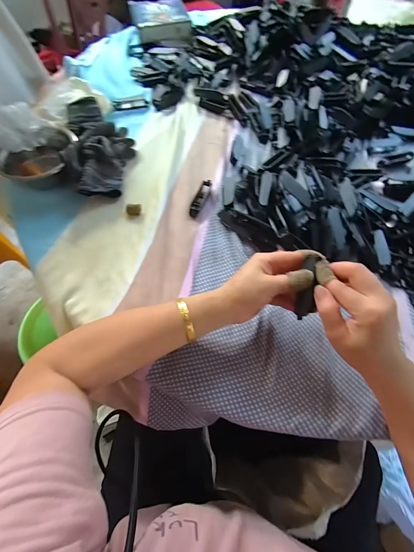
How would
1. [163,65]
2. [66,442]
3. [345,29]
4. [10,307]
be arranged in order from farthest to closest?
[10,307]
[345,29]
[163,65]
[66,442]

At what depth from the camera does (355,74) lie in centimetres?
61.0

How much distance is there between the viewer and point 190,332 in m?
0.29

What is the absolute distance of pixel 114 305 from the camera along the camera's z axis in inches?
14.39

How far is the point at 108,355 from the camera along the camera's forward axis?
26.9 centimetres

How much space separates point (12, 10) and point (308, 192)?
224.3cm

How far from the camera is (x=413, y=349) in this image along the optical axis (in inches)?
13.64

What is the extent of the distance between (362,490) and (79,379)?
599 mm

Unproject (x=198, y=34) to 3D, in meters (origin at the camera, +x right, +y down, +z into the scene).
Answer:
(-0.023, -0.639, 0.703)

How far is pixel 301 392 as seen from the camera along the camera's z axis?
0.32 m

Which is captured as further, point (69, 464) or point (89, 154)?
point (89, 154)

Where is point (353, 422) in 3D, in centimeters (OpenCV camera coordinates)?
(16.7, 16.8, 30.3)

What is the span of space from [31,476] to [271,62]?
0.84 m

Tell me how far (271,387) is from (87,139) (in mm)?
463

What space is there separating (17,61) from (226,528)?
3.222ft

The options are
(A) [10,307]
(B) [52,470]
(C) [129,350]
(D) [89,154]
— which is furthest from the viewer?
(A) [10,307]

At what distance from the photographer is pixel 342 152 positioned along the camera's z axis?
19.42 inches

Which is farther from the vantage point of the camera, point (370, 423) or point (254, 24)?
point (254, 24)

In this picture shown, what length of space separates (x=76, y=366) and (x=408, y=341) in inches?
15.95

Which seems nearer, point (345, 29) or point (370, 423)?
point (370, 423)

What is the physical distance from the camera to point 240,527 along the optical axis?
27.2cm

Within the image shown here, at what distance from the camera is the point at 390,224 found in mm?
439

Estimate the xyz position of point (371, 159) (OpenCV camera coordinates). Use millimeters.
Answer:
(322, -227, 520)
